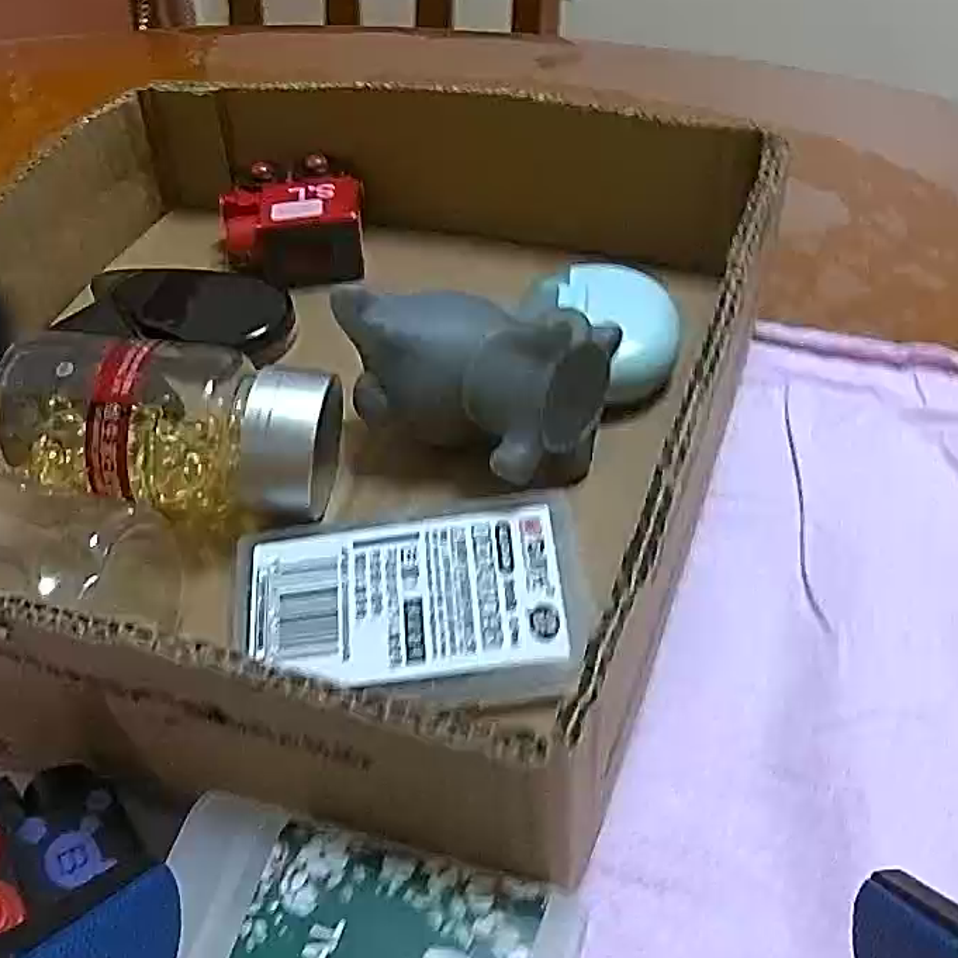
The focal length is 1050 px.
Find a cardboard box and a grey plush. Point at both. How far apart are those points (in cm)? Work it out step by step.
Cardboard box: pixel (488, 189), depth: about 35.4 cm
Grey plush: pixel (450, 366), depth: about 26.2 cm
Gap across the image: about 9.1 cm
Depth gap = 35.4 - 26.2 = 9.2 cm
Straight-line distance = sqrt(gap across the image^2 + depth gap^2) = sqrt(9.1^2 + 9.2^2) = 12.9 cm
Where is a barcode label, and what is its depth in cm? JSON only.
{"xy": [310, 621], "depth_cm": 25.0}
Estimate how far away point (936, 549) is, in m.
0.29
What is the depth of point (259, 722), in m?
0.19
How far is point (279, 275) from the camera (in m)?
0.35
